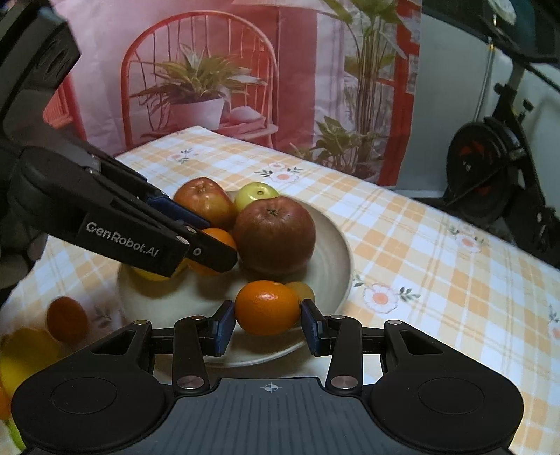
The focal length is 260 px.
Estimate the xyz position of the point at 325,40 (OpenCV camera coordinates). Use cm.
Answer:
(15.6, -56.0, 53.8)

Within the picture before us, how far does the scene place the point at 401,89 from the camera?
2.192ft

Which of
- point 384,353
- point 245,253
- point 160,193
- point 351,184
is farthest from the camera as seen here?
point 351,184

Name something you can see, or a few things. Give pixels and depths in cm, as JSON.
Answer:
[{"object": "cream plate", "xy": [336, 259], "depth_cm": 21.3}, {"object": "orange fruit", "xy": [67, 319], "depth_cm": 15.5}, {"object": "printed backdrop", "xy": [245, 70], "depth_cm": 56.0}]

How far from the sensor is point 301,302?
0.138m

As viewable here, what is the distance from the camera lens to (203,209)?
8.44 inches

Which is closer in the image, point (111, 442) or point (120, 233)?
point (111, 442)

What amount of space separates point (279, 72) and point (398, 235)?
56.2 cm

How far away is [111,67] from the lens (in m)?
0.446

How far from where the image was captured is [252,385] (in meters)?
0.058

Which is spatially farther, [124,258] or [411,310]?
[411,310]

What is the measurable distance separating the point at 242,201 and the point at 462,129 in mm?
1283

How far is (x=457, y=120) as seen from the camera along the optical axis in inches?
39.37

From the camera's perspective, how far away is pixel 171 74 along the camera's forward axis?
0.515m

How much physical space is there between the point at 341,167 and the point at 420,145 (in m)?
0.668

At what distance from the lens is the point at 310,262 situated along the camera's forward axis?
22.6 centimetres

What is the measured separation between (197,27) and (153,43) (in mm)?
113

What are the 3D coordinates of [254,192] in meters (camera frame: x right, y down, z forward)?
(-0.013, -0.050, 0.244)
